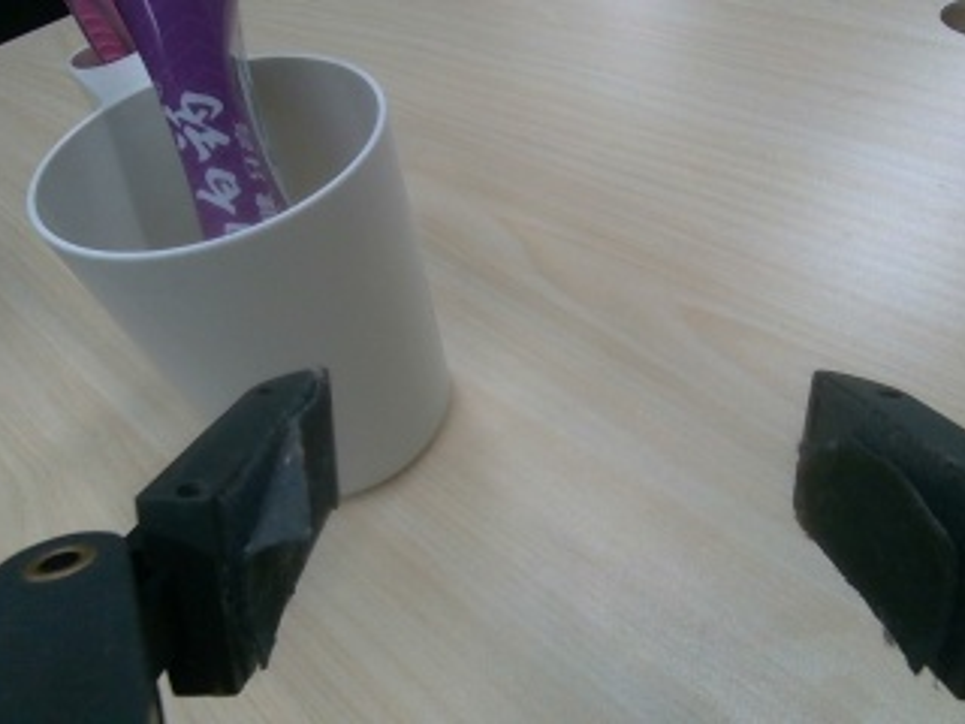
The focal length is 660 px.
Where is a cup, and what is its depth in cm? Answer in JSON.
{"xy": [260, 303], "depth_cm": 12.8}
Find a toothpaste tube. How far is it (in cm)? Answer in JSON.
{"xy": [185, 31], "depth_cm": 12.9}
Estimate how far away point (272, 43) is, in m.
0.407
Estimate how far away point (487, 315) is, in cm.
23.4
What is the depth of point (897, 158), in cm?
26.6
